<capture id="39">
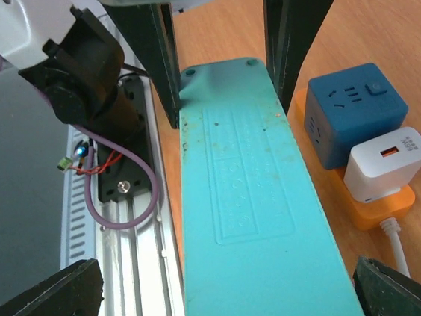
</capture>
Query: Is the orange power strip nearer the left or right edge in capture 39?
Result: Right
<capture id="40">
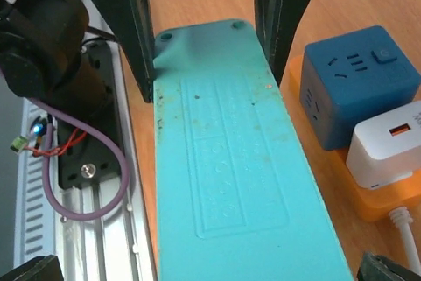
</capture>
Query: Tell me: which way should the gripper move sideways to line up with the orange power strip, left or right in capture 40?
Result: Right
